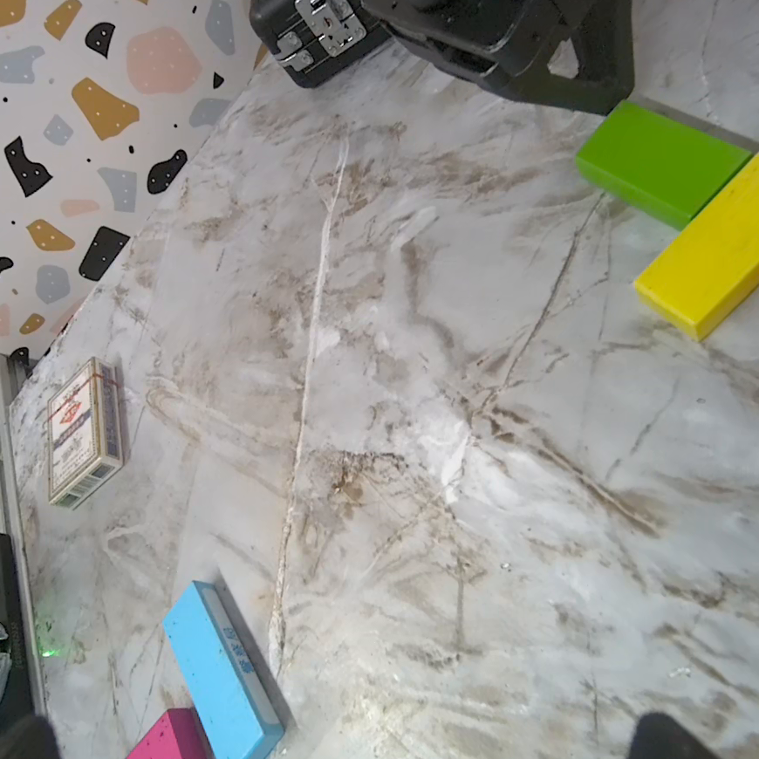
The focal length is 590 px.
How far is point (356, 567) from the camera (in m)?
0.27
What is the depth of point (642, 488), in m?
0.21
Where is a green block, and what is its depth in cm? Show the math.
Position in the image: (665, 166)
Opposite edges: (595, 131), (717, 192)
Apparent size = sqrt((717 - 595)^2 + (192 - 131)^2) = 136 px
Physical size ≈ 5.6 cm
Depth = focal length * physical size / apparent size = 590 * 5.6 / 136 = 24.3 cm
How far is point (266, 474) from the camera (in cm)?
32.0
